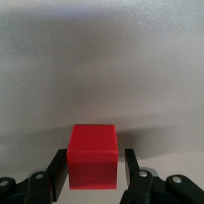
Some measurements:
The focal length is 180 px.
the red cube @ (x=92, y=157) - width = 4 centimetres
